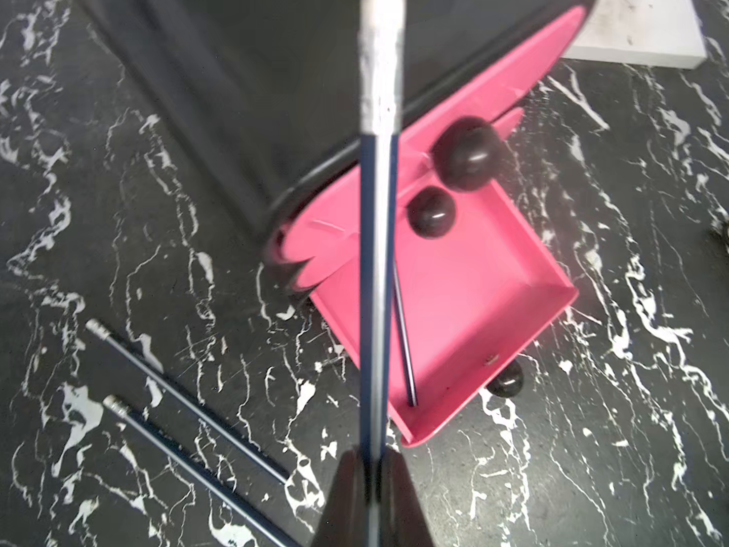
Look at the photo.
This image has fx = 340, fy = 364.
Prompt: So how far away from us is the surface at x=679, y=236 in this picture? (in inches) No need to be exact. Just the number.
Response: 13

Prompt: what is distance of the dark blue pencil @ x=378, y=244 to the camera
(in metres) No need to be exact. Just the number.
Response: 0.06

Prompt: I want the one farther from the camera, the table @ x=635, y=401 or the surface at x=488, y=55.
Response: table @ x=635, y=401

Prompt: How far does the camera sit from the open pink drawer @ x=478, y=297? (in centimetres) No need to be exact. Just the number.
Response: 28

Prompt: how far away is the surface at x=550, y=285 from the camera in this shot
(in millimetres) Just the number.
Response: 272

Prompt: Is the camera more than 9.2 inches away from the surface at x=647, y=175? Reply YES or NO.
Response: YES

